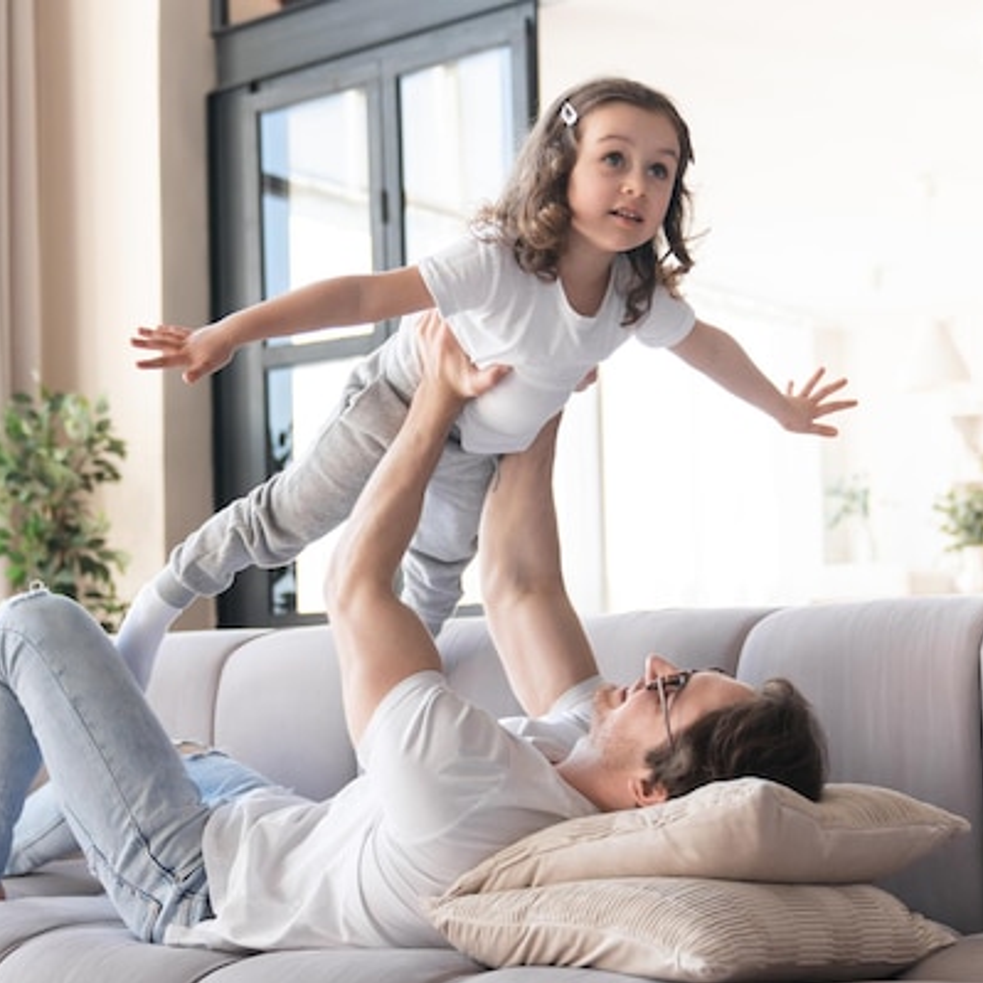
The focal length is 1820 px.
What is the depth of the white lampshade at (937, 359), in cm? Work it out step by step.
Endpoints: (937, 319), (937, 389)
Real size ≈ 28.3 cm
Apparent size = 389 − 319 = 70 px
Distance from the camera = focal length × real size / apparent size = 1820 × 28.3 / 70 = 735.8 cm
